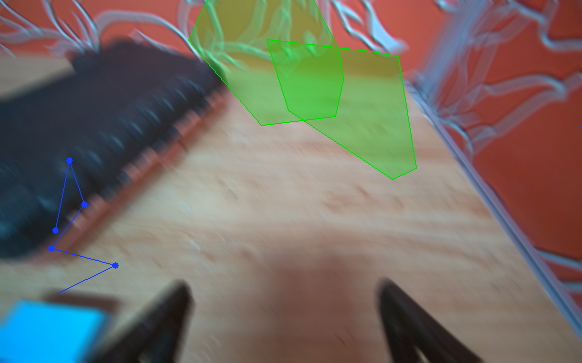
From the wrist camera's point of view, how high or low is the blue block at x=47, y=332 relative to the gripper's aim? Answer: down 2.1 inches
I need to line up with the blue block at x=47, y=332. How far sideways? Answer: left 6.0 inches
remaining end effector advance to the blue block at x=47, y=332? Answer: about 0.4 inches
